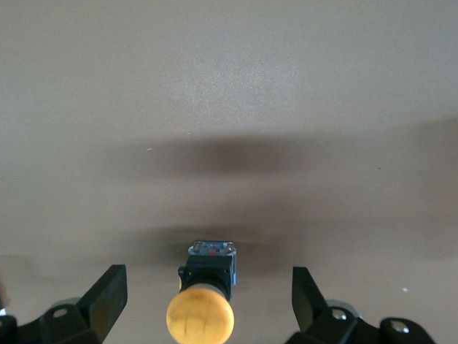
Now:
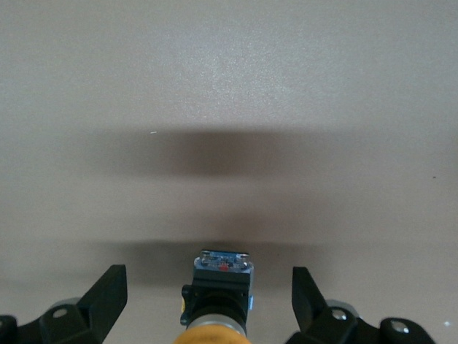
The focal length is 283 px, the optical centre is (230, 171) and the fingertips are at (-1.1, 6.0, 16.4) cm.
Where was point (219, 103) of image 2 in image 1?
[213, 116]
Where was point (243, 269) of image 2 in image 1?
[228, 253]
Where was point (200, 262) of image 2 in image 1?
[193, 250]
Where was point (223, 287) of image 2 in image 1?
[211, 267]
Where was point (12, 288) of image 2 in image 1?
[45, 282]
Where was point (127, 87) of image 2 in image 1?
[132, 106]
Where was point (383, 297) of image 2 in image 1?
[350, 270]
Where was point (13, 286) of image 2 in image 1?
[46, 281]
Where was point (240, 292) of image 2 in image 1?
[223, 269]
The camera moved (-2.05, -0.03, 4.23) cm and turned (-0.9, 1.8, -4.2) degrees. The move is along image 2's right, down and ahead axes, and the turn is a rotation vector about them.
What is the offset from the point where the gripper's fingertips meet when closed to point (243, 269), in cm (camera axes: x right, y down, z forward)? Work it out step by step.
In image 1: (228, 253)
Lens distortion: small
Without the rotation = (228, 253) rotated by (0.9, -1.8, 4.2) degrees = (213, 248)
Parallax in x = 213 − 243 = -30 px
Pixels from centre = 213 − 230 = -17 px
Depth = (focal length × move right − pixels from centre × move ahead) ÷ parallax = (283 × (-2.05) − (-17) × 4.23) ÷ (-30) = (-580.15 − (-71.91)) ÷ (-30) = -508.24 ÷ (-30) = 16.9 cm
Right of the camera = (x − centre x) × depth ÷ focal length = (243 − 230) × 16.9 ÷ 283 = 0.8 cm
Down from the camera = (y − centre y) × depth ÷ focal length = (269 − 171) × 16.9 ÷ 283 = 5.9 cm
From the fingertips = (right, down, depth) − fingertips = (0.8, 5.9, 16.9) − (-1.1, 6.0, 16.4) = (1.9, -0.1, 0.5) cm
Between the fingers? maybe
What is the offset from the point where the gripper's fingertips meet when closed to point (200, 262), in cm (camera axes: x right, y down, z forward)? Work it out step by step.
In image 1: (193, 250)
Lens distortion: small
Without the rotation = (193, 250) rotated by (0.9, -1.8, 4.2) degrees = (179, 242)
Parallax in x = 179 − 200 = -21 px
Pixels from centre = 179 − 230 = -51 px
Depth = (focal length × move right − pixels from centre × move ahead) ÷ parallax = (283 × (-2.05) − (-51) × 4.23) ÷ (-21) = (-580.15 − (-215.73)) ÷ (-21) = -364.42 ÷ (-21) = 17.4 cm
Right of the camera = (x − centre x) × depth ÷ focal length = (200 − 230) × 17.4 ÷ 283 = -1.8 cm
Down from the camera = (y − centre y) × depth ÷ focal length = (262 − 171) × 17.4 ÷ 283 = 5.6 cm
From the fingertips = (right, down, depth) − fingertips = (-1.8, 5.6, 17.4) − (-1.1, 6.0, 16.4) = (-0.7, -0.4, 1.0) cm
Between the fingers? maybe
